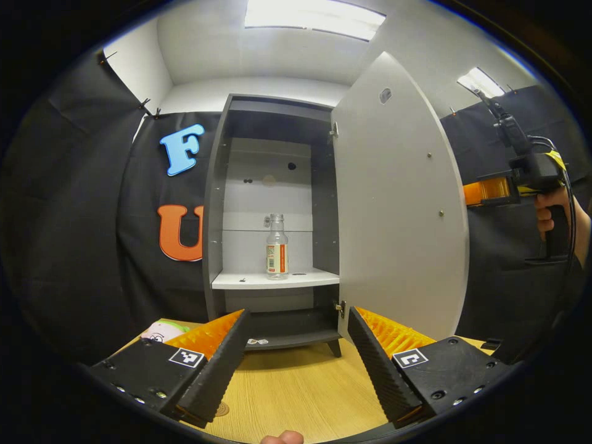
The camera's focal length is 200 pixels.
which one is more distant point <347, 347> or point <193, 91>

Point <193, 91>.

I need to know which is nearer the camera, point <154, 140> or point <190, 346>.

Point <190, 346>.

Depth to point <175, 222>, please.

780 mm.

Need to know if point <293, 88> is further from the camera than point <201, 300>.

Yes.

